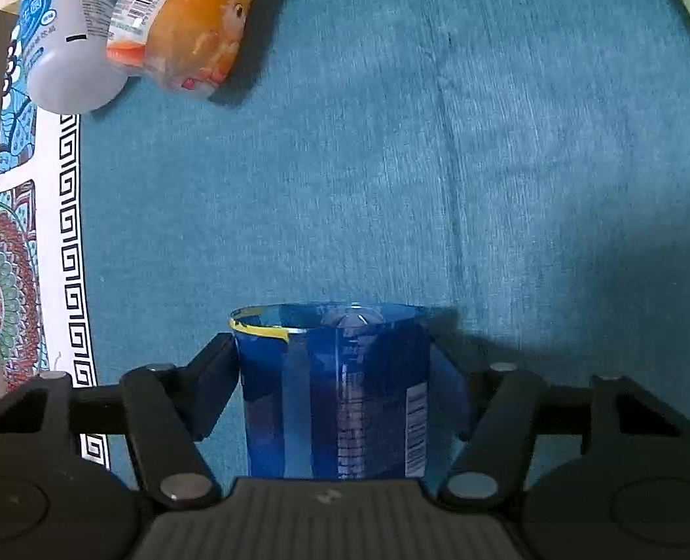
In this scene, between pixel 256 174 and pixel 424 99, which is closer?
pixel 424 99

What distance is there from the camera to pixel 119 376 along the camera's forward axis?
258 millimetres

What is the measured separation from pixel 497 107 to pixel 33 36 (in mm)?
230

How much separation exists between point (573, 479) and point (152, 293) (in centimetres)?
22.3

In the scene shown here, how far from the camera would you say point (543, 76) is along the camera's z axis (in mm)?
145

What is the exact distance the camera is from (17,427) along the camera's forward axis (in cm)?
7.2

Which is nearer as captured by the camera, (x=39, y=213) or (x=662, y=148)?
(x=662, y=148)

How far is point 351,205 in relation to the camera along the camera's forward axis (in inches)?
7.17

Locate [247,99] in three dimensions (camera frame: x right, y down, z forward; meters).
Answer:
(-0.043, -0.079, 0.198)

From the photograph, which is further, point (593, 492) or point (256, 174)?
point (256, 174)

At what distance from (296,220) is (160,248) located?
3.24 inches

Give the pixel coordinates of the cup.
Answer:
[334,396]

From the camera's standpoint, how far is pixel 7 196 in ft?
1.01

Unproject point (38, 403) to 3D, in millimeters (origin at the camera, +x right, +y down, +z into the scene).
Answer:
(-59, 25, 78)

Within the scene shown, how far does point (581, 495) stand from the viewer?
54 millimetres

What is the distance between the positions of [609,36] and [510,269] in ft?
0.29

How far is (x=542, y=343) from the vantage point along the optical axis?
0.15 m

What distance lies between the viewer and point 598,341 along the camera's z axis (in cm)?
14.7
